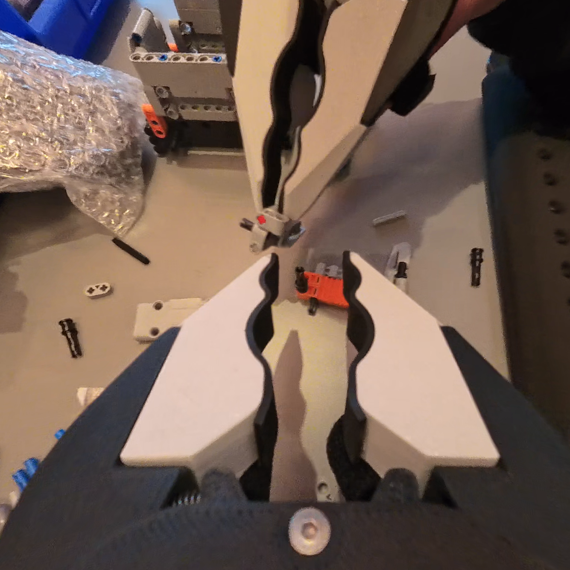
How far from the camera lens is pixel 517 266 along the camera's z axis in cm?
19.1

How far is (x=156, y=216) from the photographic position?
0.827 ft

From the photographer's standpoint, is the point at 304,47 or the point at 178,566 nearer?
the point at 178,566

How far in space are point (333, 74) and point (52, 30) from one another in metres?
0.264

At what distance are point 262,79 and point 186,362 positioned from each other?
0.401 ft

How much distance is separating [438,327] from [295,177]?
0.096 meters

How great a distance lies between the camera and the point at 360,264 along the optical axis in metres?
0.120

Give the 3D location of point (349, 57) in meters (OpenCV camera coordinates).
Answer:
(0.025, -0.085, 0.129)

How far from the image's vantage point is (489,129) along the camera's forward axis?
9.53 inches

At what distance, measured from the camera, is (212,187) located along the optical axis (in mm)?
259

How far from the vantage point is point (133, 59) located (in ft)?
0.698

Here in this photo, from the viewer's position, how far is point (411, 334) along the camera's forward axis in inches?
3.45

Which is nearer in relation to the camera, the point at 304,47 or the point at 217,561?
the point at 217,561

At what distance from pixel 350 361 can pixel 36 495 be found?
15.6 centimetres

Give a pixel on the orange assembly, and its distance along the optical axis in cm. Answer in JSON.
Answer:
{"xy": [325, 285], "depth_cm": 20.4}

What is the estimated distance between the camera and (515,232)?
0.199 m

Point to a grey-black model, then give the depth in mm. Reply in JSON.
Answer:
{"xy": [191, 78], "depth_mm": 215}

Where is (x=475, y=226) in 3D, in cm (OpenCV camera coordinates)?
(13.0, -4.1, 22.3)
